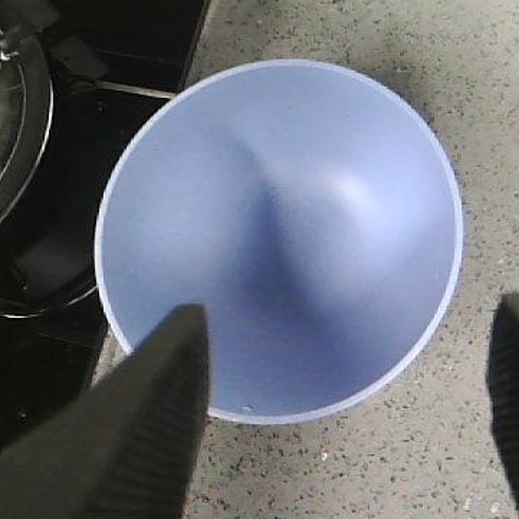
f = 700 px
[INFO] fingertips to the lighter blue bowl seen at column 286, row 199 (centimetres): 24
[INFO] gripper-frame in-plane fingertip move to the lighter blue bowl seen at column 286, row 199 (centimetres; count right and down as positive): (-3, 7)
